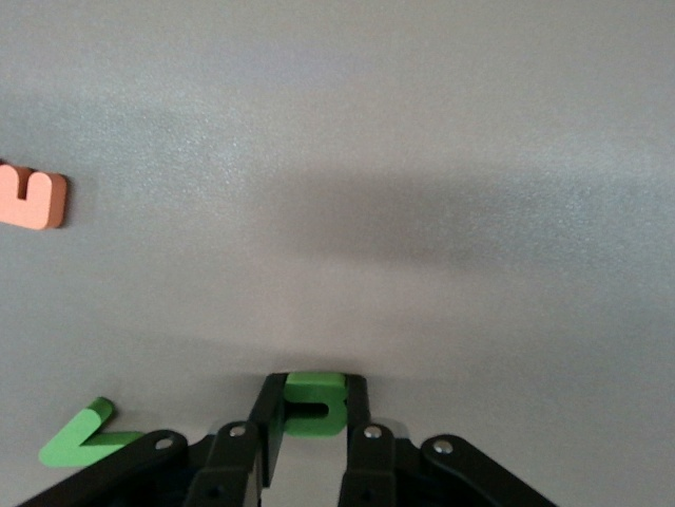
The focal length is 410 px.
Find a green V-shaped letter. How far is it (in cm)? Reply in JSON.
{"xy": [84, 438], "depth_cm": 15.6}
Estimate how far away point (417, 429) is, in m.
0.162
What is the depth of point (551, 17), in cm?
13.4
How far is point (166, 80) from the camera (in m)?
0.139
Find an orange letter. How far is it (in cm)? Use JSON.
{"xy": [31, 196], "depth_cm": 14.0}
